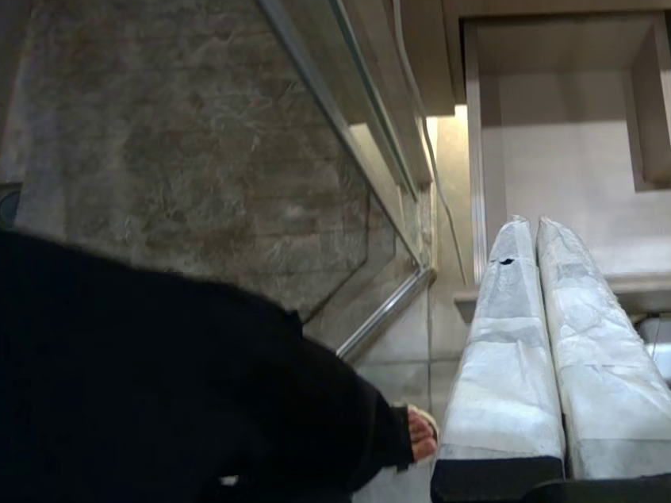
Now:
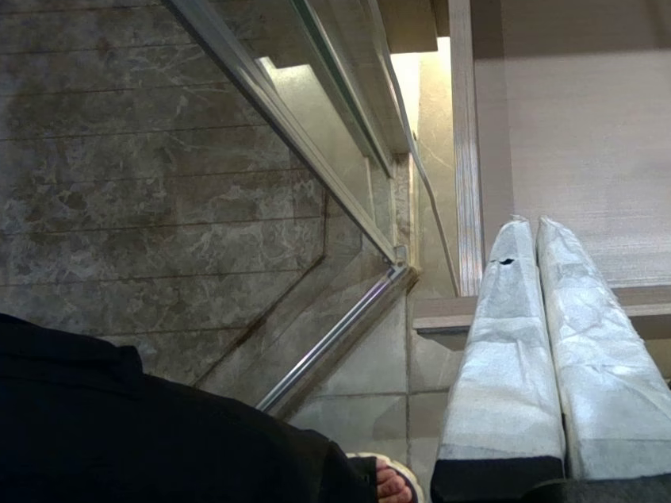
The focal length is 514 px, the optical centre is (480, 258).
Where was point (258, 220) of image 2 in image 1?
[317, 232]
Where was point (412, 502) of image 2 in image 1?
[434, 437]
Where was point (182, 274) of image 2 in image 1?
[260, 273]
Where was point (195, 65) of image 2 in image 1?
[264, 113]
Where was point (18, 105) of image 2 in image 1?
[132, 144]
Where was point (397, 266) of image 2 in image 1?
[422, 267]
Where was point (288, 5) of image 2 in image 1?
[371, 106]
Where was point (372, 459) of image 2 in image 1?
[404, 407]
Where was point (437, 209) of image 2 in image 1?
[449, 225]
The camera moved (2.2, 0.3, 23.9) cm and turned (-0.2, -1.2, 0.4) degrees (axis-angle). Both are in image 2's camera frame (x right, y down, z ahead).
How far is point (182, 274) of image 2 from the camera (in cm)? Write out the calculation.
Same point in image 1: (260, 273)
Lens distortion: small
Without the rotation = (260, 273) rotated by (0.2, 1.2, -0.4) degrees = (273, 273)
Shift in x = 273 - 182 = 91 px
Pixels from centre = 273 - 480 = -207 px
Depth = (focal length × move right - pixels from centre × move ahead) / shift = (514 × 2.2 - (-207) × 23.9) / 91 = (1130.8 - (-4947.3)) / 91 = 6078.1 / 91 = 66.8 cm
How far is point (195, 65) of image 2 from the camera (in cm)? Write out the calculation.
Same point in image 1: (264, 113)
Lens distortion: small
Without the rotation = (264, 113) rotated by (0.2, 1.2, -0.4) degrees = (275, 114)
Shift in x = 275 - 195 = 80 px
Pixels from centre = 275 - 480 = -205 px
Depth = (focal length × move right - pixels from centre × move ahead) / shift = (514 × 2.2 - (-205) × 23.9) / 80 = (1130.8 - (-4899.5)) / 80 = 6030.3 / 80 = 75.4 cm
